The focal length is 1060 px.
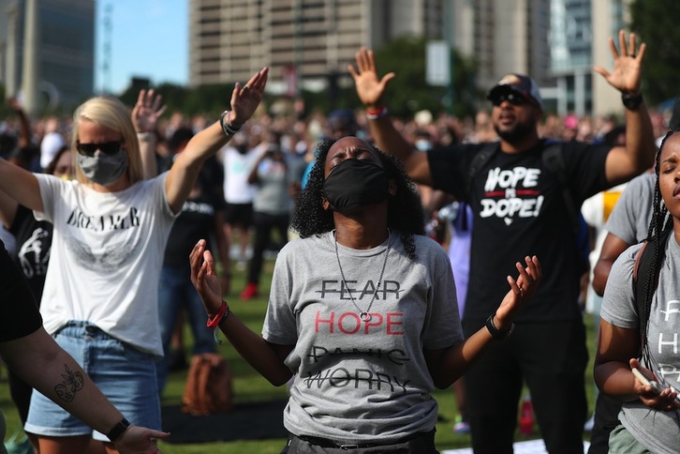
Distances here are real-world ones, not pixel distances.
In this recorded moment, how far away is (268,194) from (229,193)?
76.7 inches

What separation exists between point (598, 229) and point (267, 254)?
38.4ft

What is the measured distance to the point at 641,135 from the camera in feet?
16.6

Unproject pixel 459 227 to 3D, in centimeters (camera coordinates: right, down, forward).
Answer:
(81, 0, 716)

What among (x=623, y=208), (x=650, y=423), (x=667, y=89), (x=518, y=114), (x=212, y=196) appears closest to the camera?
(x=650, y=423)

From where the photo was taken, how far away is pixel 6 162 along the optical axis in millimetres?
4641

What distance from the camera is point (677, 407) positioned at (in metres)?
3.11

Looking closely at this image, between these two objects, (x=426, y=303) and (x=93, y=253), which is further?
(x=93, y=253)

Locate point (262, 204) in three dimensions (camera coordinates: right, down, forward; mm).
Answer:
(-1086, -322, 14922)

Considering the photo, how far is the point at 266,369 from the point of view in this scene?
3.70 m

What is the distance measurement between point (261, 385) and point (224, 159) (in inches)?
354

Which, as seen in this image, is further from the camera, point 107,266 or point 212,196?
point 212,196

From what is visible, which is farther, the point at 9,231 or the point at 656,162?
the point at 9,231

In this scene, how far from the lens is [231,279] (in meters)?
16.3

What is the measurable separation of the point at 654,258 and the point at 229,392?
5411 mm

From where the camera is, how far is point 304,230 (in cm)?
378

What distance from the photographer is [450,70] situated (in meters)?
30.1

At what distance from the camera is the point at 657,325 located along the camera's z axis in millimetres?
3217

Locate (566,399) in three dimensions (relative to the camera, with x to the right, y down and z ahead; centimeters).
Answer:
(108, 82, 507)

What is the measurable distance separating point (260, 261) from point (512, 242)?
9.30 m

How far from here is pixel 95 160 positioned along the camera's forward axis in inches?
185

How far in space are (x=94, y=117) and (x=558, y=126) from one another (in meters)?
18.0

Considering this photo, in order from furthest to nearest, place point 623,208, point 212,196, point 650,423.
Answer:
1. point 212,196
2. point 623,208
3. point 650,423
